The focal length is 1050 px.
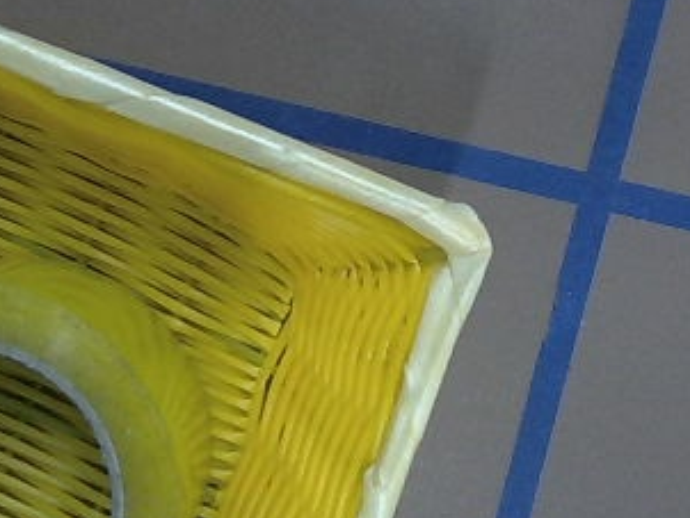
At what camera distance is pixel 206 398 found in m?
0.308

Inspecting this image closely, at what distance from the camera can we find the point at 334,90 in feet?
1.019

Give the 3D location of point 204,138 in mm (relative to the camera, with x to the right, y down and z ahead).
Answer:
(-32, -28, 242)

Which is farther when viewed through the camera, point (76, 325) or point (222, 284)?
point (222, 284)

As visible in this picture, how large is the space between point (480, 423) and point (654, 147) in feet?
0.319

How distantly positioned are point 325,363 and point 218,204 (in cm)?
5.2

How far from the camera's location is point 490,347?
319mm

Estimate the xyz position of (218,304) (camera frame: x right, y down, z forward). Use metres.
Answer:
(-0.037, 0.013, 0.307)

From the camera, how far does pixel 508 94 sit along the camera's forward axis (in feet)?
1.022

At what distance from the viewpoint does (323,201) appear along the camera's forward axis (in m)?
0.248

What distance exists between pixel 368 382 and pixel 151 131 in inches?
3.18

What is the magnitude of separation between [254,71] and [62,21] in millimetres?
59

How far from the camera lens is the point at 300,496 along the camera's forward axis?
27.8 centimetres

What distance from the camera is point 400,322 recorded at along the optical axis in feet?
0.842

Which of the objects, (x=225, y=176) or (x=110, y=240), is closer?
(x=225, y=176)

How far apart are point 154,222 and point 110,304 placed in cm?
3.3

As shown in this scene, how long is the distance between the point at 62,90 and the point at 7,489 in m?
0.138

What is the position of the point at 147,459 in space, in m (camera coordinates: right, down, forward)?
(-0.049, 0.050, 0.261)

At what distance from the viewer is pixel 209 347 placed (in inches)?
12.15

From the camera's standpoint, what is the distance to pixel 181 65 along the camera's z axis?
1.015 ft

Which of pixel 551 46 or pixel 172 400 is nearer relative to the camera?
pixel 172 400
